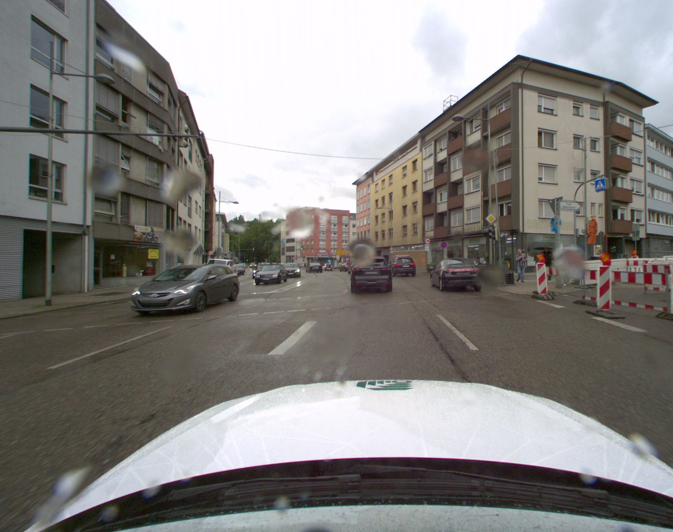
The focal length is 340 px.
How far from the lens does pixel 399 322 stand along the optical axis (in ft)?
25.2

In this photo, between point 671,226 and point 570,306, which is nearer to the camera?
point 570,306

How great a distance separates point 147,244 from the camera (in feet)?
79.5

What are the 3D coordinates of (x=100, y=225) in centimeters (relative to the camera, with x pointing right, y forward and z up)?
(-1256, 2015, 221)

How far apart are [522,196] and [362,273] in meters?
18.6

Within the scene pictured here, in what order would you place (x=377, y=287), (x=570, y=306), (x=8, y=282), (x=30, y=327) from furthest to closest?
(x=8, y=282)
(x=377, y=287)
(x=30, y=327)
(x=570, y=306)

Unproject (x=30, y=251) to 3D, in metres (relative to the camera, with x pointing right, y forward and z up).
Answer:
(-15.43, 19.53, 0.76)

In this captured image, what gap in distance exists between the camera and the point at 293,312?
33.2 ft

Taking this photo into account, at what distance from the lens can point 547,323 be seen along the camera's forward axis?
21.9 feet

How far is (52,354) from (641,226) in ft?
114

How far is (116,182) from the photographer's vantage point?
2115cm

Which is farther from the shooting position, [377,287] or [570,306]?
[377,287]

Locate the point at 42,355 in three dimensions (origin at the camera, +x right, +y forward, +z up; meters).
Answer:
(-4.84, 6.44, -1.46)

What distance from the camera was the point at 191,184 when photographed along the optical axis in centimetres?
3953

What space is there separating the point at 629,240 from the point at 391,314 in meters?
34.4

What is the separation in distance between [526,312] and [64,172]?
832 inches

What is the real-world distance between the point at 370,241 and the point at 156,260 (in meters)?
38.9

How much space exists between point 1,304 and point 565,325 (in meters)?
19.3

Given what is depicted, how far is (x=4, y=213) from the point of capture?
1535 cm

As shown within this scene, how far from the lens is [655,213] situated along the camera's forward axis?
3129cm

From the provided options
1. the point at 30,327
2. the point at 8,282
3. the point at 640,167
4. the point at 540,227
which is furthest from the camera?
the point at 640,167

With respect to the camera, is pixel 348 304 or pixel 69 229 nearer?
pixel 348 304

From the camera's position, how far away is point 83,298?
16481mm
